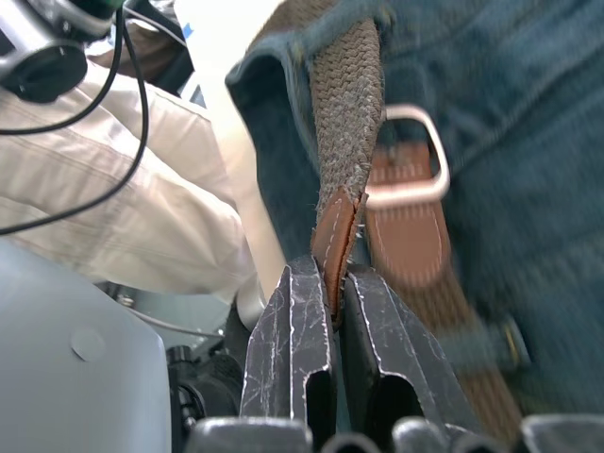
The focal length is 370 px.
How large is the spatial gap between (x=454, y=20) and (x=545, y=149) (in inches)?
3.63

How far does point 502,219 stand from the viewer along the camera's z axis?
13.7 centimetres

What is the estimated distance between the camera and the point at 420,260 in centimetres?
13.0

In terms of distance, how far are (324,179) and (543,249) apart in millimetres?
82

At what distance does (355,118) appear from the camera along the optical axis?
0.350 feet

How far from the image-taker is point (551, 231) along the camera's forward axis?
124mm

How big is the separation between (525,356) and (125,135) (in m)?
0.606

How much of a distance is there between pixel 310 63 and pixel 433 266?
0.086 meters

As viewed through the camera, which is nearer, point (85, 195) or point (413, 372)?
point (413, 372)

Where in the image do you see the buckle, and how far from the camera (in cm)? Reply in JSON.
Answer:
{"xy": [409, 157], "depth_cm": 14.8}

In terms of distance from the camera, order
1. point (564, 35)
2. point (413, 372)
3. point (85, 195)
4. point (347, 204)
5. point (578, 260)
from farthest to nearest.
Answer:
point (85, 195) > point (564, 35) > point (578, 260) > point (347, 204) > point (413, 372)

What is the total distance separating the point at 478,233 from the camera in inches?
5.64

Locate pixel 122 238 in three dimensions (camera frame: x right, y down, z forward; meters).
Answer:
(-0.277, 0.019, 0.569)

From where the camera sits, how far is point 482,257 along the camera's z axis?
0.140 meters

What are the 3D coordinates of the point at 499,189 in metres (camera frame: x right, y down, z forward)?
(0.075, -0.014, 0.140)

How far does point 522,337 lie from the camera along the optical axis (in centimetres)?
12.2

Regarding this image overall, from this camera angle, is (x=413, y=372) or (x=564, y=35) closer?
(x=413, y=372)

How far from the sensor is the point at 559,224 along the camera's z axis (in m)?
0.123
